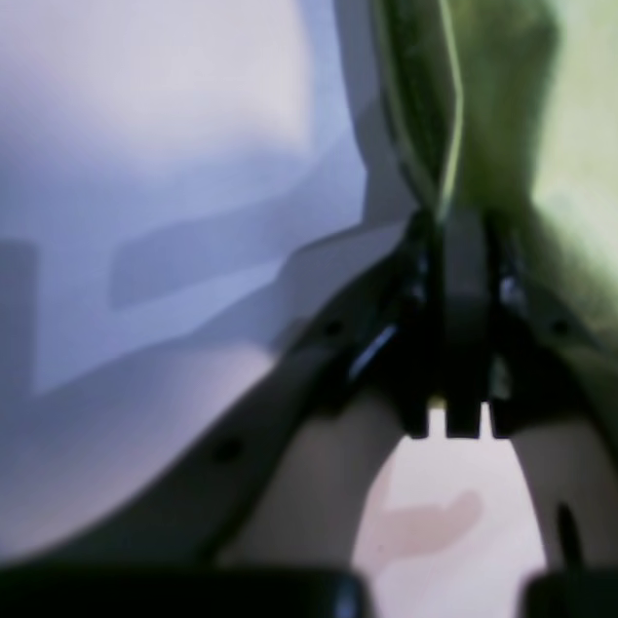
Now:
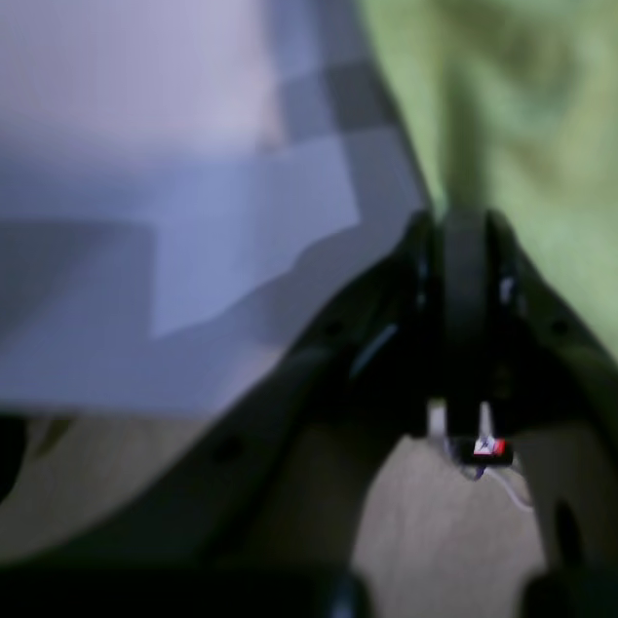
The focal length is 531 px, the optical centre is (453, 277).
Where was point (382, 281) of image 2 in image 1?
on the gripper
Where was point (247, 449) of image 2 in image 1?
on the gripper
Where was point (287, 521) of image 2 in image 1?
on the gripper
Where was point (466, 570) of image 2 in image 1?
out of view
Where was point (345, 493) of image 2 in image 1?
on the gripper
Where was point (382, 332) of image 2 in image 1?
on the gripper
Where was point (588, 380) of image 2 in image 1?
on the gripper
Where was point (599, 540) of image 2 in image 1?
on the gripper
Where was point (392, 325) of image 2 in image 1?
on the gripper
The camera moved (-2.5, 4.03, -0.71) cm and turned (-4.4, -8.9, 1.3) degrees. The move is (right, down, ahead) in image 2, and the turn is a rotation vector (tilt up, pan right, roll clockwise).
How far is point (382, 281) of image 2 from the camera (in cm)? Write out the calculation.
Match in image 1: it moves with the camera, so can't triangulate
Estimated depth: about 9.6 cm
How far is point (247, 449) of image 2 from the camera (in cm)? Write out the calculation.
Match in image 1: it moves with the camera, so can't triangulate
Estimated depth: about 6.3 cm
